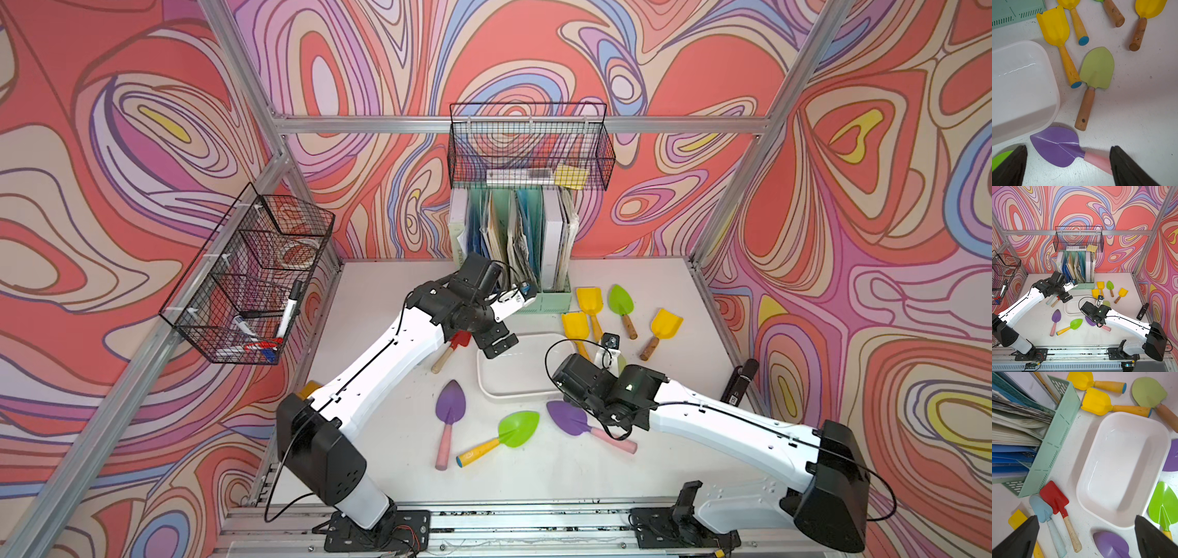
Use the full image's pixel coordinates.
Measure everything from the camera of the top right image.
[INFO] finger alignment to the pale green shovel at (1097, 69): Right by 6.3 cm, up by 2.3 cm.
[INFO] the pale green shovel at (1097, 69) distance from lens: 25.1 cm.
